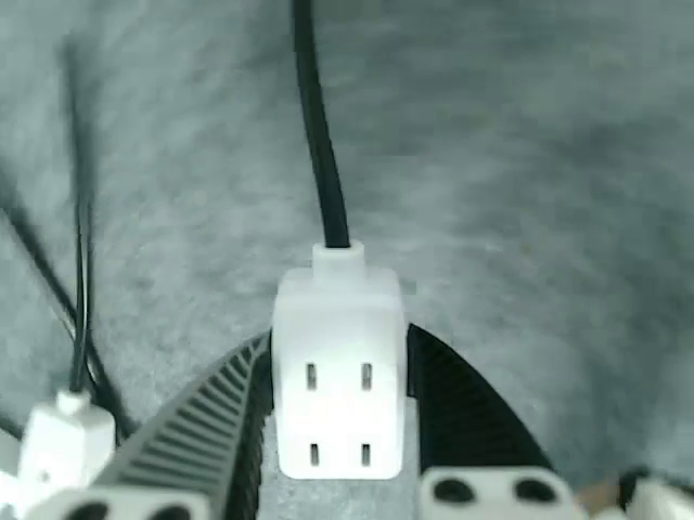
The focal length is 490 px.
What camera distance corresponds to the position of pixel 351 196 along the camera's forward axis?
0.179 m

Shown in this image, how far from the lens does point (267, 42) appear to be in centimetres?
15.6

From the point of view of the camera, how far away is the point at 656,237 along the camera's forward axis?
0.619 ft

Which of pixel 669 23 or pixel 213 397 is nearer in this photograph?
pixel 213 397

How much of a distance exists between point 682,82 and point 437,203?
8.9 centimetres

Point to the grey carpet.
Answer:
(519, 163)

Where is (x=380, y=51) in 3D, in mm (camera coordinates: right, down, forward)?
(11, -68, 157)

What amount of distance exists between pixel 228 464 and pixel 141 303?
13.1 centimetres

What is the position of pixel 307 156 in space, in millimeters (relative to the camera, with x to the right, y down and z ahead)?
(-13, -37, 172)

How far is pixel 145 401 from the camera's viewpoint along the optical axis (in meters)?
0.217

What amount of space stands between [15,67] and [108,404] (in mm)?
140

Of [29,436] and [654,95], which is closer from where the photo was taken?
[654,95]

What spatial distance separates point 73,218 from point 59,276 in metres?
0.027

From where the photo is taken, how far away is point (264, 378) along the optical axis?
10.8 centimetres

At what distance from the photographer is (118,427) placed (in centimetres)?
22.4

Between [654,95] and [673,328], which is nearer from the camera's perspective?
[654,95]

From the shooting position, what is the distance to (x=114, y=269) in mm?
190

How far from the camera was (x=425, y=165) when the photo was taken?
0.573 feet

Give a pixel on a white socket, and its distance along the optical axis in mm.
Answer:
[335, 314], 110 mm
